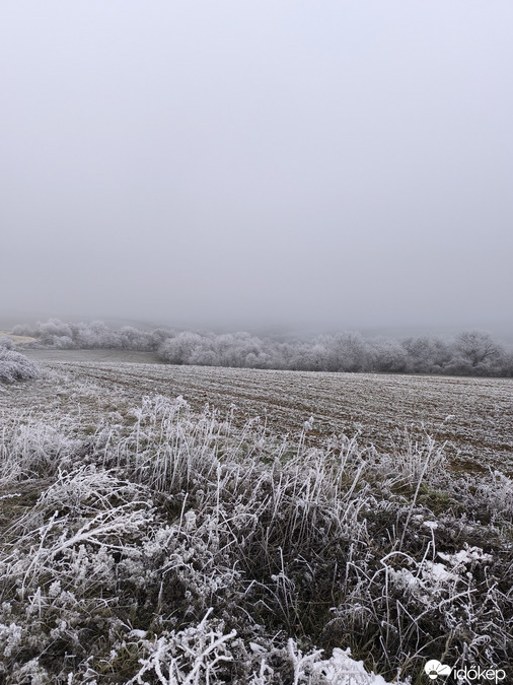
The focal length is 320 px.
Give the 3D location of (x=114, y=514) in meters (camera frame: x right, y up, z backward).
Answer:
(-1.42, -1.72, -3.12)

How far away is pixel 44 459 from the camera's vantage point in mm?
4406

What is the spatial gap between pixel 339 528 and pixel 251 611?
1136mm

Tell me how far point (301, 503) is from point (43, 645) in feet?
7.52

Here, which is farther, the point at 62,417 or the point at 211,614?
the point at 62,417

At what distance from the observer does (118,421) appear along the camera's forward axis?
6.54 meters

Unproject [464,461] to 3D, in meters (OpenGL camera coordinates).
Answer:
(4.07, -2.35, -6.19)

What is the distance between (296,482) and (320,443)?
11.1 feet

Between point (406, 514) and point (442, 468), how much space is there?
2183mm

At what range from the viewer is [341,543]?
3.10m

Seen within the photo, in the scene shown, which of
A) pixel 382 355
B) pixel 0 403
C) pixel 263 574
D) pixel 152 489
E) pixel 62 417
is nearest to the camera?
pixel 263 574

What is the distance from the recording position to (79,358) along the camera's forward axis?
30326mm

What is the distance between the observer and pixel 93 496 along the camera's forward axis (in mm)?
3489

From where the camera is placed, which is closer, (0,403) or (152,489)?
(152,489)

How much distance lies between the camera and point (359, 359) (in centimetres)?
3749

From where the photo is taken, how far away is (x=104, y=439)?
16.6ft

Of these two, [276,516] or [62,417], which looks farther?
[62,417]

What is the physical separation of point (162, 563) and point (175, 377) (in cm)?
1431

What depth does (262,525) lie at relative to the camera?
11.0 ft

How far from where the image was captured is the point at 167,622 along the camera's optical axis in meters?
2.24

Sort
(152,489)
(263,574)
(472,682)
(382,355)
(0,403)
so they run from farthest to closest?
(382,355) → (0,403) → (152,489) → (263,574) → (472,682)

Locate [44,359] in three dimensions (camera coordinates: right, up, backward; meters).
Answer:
(-17.22, -1.49, -25.42)

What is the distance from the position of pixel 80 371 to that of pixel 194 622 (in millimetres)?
17973
